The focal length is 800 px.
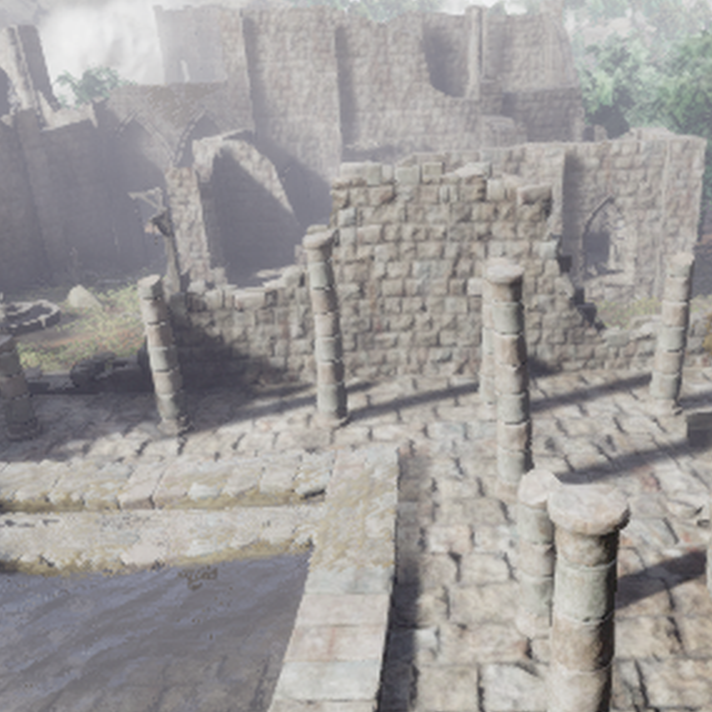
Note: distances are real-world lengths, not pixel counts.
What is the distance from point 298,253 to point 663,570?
26133 millimetres

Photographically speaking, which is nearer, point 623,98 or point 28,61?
point 28,61

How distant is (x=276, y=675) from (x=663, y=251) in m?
24.4

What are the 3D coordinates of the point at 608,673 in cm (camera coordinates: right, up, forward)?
(210, -264, 625)

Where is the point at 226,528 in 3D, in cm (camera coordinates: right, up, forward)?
(-227, -310, 1410)

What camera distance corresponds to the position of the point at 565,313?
18.7 meters

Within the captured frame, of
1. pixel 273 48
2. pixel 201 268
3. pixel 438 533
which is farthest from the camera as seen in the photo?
pixel 273 48

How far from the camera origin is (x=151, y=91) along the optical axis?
48145mm

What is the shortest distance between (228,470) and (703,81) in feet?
105

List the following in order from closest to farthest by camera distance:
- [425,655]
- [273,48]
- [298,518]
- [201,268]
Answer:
1. [425,655]
2. [298,518]
3. [201,268]
4. [273,48]

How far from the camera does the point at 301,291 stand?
1903 centimetres

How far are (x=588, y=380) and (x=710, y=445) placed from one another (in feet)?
12.9

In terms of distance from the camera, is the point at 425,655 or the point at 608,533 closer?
the point at 608,533

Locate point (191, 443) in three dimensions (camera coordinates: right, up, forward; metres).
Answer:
(-3.45, -1.92, 17.14)

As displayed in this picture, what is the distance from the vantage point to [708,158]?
38130 mm

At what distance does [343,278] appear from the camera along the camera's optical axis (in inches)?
743

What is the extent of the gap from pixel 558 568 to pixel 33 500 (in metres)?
11.5

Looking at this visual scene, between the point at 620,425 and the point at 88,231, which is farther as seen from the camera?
the point at 88,231

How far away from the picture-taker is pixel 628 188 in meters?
29.3

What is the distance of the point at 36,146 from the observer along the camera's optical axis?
45180 millimetres

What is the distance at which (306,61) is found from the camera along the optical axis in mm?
47743

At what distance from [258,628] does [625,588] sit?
17.5ft

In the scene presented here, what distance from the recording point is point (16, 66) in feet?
163
